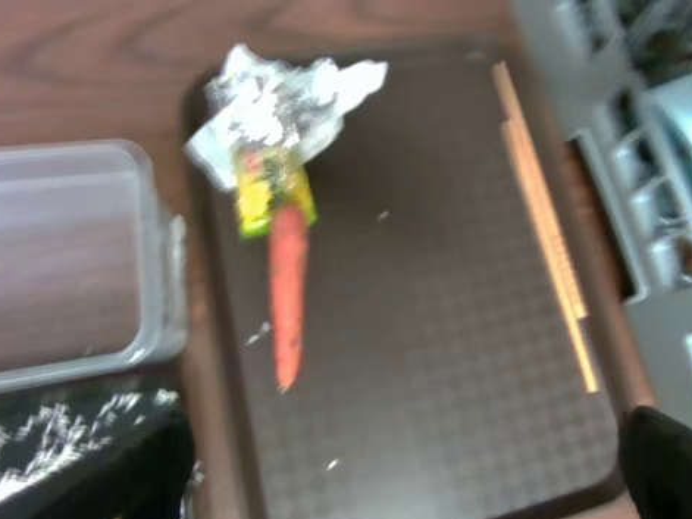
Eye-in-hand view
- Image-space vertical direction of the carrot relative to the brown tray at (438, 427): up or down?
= up
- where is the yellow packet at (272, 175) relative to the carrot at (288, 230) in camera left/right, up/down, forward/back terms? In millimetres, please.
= left 18; up 44; forward 19
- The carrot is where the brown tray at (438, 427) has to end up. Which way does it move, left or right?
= left
